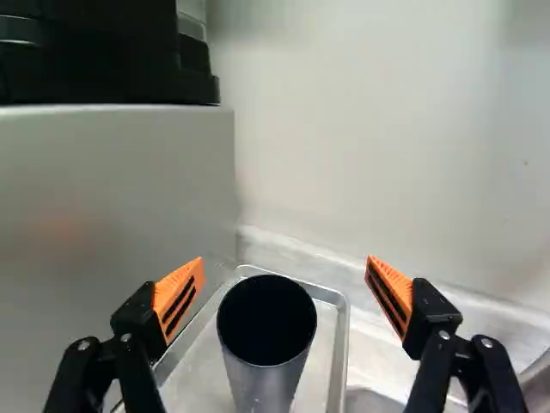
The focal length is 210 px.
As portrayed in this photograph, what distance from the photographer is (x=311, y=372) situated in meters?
0.290

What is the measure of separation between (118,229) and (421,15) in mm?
395

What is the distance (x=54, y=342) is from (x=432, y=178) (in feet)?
1.450

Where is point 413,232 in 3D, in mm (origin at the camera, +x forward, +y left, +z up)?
(333, -213, -30)

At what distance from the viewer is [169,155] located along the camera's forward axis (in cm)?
20.9

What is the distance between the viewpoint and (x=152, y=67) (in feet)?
0.609

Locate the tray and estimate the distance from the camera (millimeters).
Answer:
[343, 343], 313 millimeters

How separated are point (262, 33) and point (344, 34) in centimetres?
11.8

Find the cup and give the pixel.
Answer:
(265,379)

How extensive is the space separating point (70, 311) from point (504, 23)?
1.645 feet

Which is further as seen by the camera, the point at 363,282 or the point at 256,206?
the point at 256,206

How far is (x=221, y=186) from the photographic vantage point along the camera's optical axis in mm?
306

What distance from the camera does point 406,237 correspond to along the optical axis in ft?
1.116

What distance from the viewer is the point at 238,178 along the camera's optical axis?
415 millimetres

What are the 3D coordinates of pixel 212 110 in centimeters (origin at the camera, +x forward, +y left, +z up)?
(25.0, 8.5, 12.6)

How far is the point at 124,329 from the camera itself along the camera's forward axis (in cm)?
10.2

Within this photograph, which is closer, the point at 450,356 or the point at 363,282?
the point at 450,356

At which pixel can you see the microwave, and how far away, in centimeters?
[113, 189], 16.7 centimeters

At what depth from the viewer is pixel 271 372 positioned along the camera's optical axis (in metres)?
0.144

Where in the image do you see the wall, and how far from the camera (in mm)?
(387,128), 290 mm

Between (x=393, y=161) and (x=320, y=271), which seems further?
(x=320, y=271)
